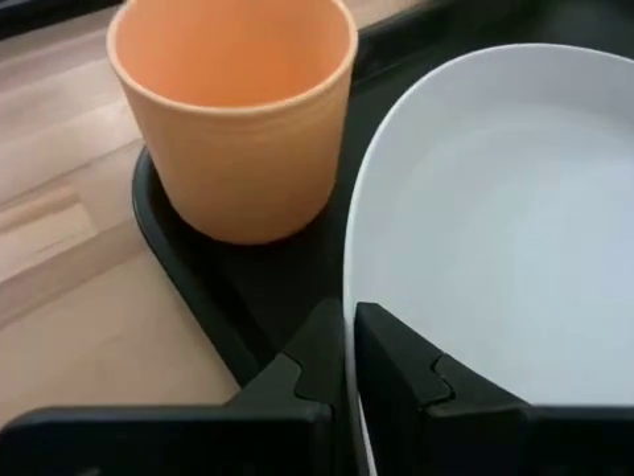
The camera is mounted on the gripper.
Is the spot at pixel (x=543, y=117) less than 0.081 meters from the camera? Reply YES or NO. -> NO.
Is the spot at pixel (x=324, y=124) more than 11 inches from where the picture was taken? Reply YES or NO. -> NO.
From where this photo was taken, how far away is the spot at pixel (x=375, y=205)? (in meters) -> Roughly 0.146 meters.
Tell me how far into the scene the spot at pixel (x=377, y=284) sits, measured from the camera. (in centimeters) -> Roughly 14.2 centimeters.
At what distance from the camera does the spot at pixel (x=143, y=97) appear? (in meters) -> Roughly 0.144 meters.
